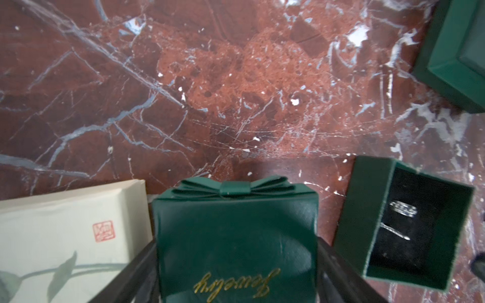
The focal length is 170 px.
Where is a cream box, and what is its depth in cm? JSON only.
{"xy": [66, 231], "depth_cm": 7.9}
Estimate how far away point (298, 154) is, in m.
0.139
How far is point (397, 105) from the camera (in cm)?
15.4
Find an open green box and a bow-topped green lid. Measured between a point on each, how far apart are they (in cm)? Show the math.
Open green box: at (364, 209), depth ~ 13.2 cm
Bow-topped green lid: at (236, 223), depth ~ 7.9 cm
Gap in the image plane ~ 9.9 cm
Depth gap = 13.2 - 7.9 = 5.3 cm
Total distance = sqrt(gap in the image plane**2 + depth gap**2) = sqrt(9.9**2 + 5.3**2) = 11.2 cm
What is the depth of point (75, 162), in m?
0.112
